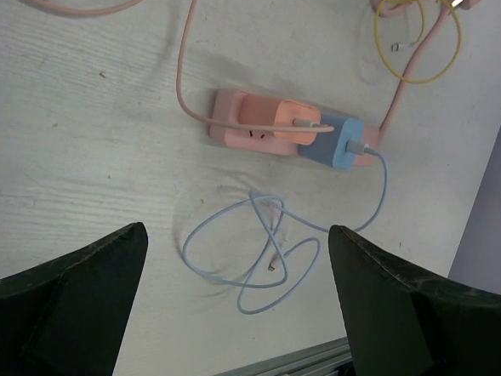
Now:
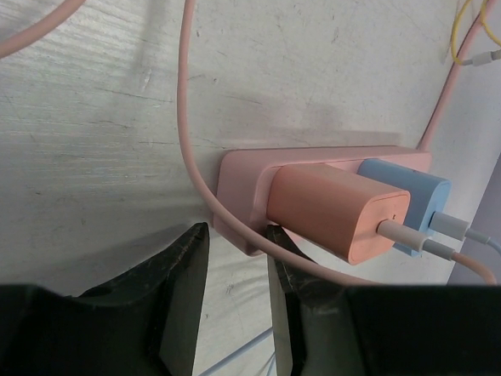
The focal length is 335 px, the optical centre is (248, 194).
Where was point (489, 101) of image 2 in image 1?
[453, 113]
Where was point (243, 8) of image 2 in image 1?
[232, 9]
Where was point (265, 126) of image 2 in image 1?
[245, 80]
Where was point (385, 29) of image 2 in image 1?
[333, 36]
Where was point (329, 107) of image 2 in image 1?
[292, 79]
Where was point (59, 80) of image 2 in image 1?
[138, 29]
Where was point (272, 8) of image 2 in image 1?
[249, 11]
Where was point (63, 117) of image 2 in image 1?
[137, 47]
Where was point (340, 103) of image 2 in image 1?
[300, 78]
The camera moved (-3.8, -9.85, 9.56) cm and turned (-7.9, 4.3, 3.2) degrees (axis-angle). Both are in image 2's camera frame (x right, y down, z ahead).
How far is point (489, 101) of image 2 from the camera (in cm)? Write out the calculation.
Match in image 1: (453, 113)
Lens distortion: small
Without the rotation = (453, 113) rotated by (7.9, -4.3, -3.2) degrees = (422, 56)
Shift in x = 422 - 489 = -67 px
Pixels from centre = 422 - 248 = 174 px
Depth = (focal length * move right - pixels from centre * move ahead) / shift = (335 * (-3.8) - 174 * 9.56) / (-67) = (-1273 - 1663.44) / (-67) = -2936.44 / (-67) = 43.8 cm
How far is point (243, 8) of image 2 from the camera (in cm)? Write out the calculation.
Match in image 1: (232, 9)
Lens distortion: small
Without the rotation = (232, 9) rotated by (7.9, -4.3, -3.2) degrees = (191, -56)
Shift in y = -56 - 8 = -64 px
Pixels from centre = -56 - 194 = -250 px
Depth = (focal length * move down - pixels from centre * move ahead) / shift = (335 * (-9.85) - (-250) * 9.56) / (-64) = (-3299.75 - (-2390)) / (-64) = -909.75 / (-64) = 14.2 cm
